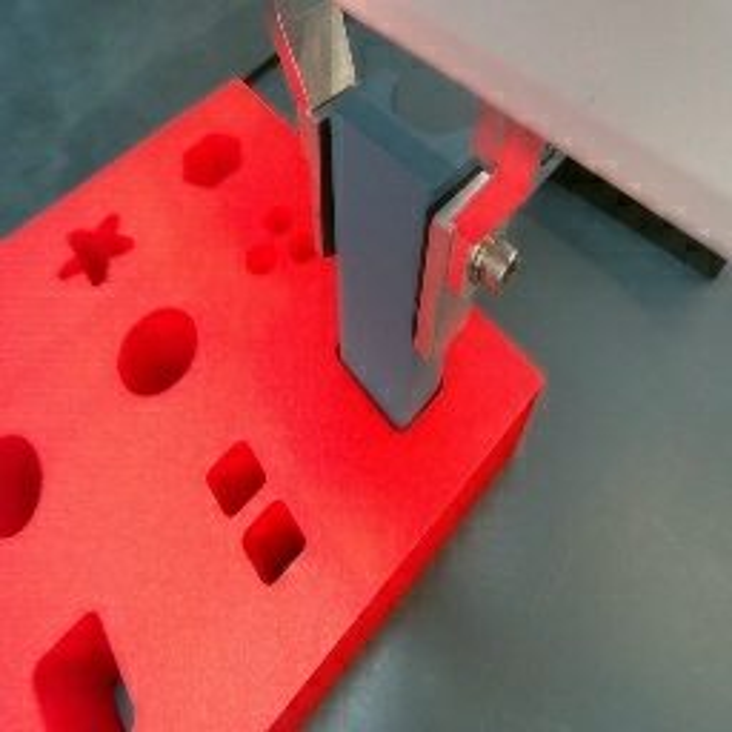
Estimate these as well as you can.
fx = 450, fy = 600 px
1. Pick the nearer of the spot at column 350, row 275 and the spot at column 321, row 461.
the spot at column 350, row 275
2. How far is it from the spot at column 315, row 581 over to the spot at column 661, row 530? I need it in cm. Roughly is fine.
16 centimeters
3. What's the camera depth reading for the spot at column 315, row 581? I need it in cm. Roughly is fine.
15 centimeters
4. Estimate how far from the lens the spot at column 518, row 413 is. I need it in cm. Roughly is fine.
17 centimeters
